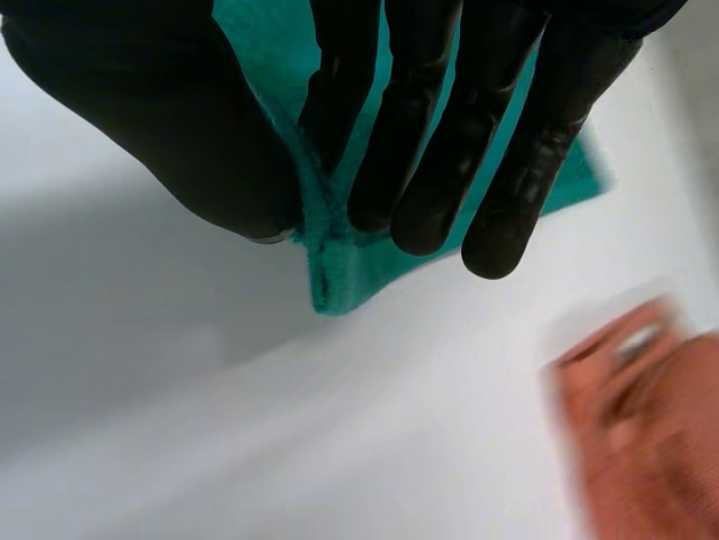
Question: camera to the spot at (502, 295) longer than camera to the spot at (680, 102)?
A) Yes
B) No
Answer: B

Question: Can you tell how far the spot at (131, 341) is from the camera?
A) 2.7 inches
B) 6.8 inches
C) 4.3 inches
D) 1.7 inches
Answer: B

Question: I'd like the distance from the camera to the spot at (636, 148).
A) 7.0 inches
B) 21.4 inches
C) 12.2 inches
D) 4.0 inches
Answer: B

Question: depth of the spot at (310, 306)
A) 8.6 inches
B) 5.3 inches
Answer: A

